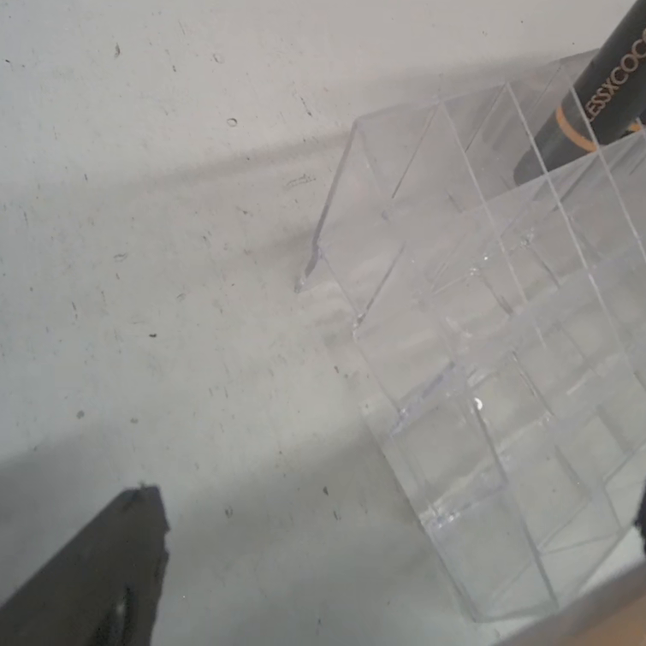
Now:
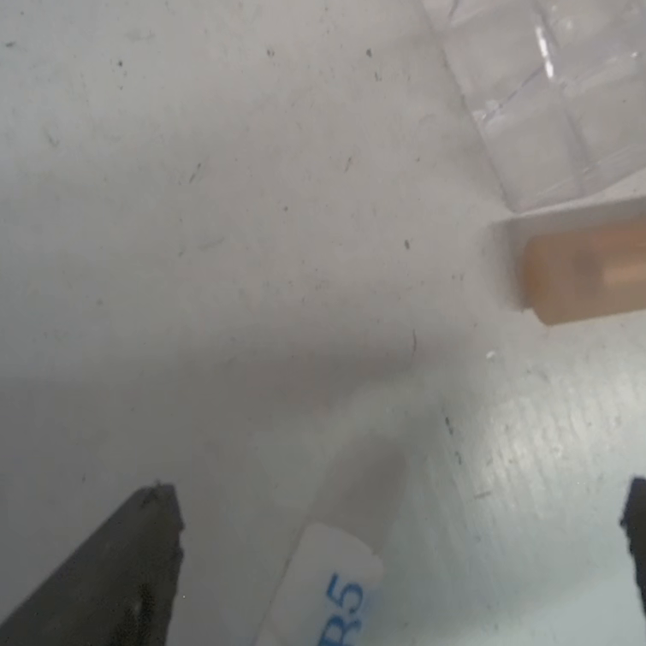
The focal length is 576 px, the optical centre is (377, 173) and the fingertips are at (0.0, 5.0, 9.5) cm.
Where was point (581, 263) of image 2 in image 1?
out of view
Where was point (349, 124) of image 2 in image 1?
[315, 577]
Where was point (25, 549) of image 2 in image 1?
out of view
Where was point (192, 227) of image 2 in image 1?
out of view
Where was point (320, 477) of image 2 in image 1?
out of view
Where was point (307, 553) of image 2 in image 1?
out of view
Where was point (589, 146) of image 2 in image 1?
[529, 529]
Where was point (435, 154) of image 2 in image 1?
[389, 569]
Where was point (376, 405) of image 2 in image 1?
out of view
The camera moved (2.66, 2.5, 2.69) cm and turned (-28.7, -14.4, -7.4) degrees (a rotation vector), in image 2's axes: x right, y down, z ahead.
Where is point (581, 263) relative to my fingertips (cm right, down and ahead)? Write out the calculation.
In image 1: out of view, so can't triangulate
Depth: about 13.7 cm
Right of the camera = (x - centre x) * depth / focal length = (581 - 377) * 13.7 / 576 = 4.9 cm
Down from the camera = (y - centre y) * depth / focal length = (263 - 173) * 13.7 / 576 = 2.1 cm
Offset = (right, down, depth) - fingertips = (4.9, 2.1, 13.7) - (0.0, 5.0, 9.5) = (4.9, -2.9, 4.2) cm
Between the fingers? no
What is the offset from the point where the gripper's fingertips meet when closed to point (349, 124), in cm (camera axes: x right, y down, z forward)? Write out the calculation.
In image 1: (315, 577)
Lens distortion: small, but non-square pixels can throw off triangulation
Depth: about 14.8 cm
Right of the camera = (x - centre x) * depth / focal length = (349 - 377) * 14.8 / 576 = -0.7 cm
Down from the camera = (y - centre y) * depth / focal length = (124 - 173) * 14.8 / 576 = -1.3 cm
Offset = (right, down, depth) - fingertips = (-0.7, -1.3, 14.8) - (0.0, 5.0, 9.5) = (-0.7, -6.3, 5.3) cm
Between the fingers? no
